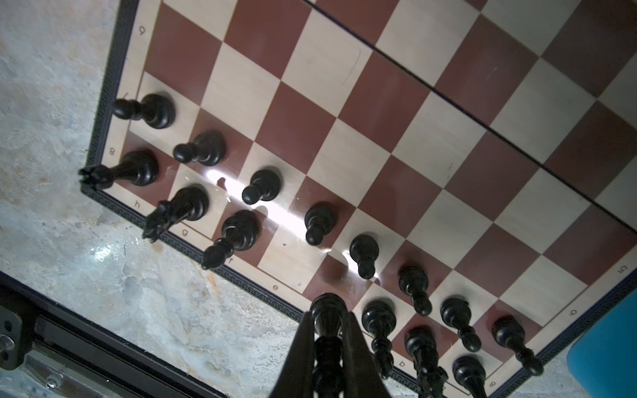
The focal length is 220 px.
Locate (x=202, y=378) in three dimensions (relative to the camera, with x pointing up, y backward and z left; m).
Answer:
(-0.144, -0.187, 0.105)

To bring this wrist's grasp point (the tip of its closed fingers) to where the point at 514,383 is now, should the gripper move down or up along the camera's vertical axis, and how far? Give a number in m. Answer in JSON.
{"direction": "down", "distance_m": 0.059}

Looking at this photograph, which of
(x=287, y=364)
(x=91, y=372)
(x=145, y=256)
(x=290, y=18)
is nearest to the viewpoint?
(x=287, y=364)

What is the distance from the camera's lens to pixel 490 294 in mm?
124

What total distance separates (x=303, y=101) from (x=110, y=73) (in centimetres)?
9.9

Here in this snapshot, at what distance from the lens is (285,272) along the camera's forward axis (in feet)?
0.437

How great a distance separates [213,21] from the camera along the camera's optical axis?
102mm

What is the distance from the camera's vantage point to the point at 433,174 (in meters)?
0.111

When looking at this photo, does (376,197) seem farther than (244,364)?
No

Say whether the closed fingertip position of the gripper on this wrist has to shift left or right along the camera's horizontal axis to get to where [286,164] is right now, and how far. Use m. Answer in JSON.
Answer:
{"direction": "left", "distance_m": 0.020}

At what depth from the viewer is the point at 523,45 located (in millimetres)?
94

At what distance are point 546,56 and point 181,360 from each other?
0.293 meters

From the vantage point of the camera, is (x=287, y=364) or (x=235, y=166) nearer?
(x=287, y=364)

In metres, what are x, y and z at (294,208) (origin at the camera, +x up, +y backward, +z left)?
(-0.007, -0.122, 0.018)

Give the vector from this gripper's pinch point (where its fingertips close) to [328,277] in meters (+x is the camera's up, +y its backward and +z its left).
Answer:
(0.006, -0.037, -0.002)

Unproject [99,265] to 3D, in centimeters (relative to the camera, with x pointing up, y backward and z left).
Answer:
(-4.9, -16.7, 17.0)

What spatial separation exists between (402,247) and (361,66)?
3.45 inches

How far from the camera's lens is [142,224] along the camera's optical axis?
13.5cm

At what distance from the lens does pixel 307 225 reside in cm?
11.8

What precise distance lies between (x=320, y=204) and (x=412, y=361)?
0.112 m

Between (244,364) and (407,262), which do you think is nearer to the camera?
(407,262)

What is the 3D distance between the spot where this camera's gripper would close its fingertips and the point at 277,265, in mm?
49

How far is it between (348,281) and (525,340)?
0.353 feet

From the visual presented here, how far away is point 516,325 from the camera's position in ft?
0.406

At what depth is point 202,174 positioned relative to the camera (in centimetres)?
12.2

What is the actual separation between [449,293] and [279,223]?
102 millimetres

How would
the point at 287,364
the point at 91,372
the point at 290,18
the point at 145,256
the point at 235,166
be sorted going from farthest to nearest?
the point at 91,372, the point at 145,256, the point at 235,166, the point at 290,18, the point at 287,364
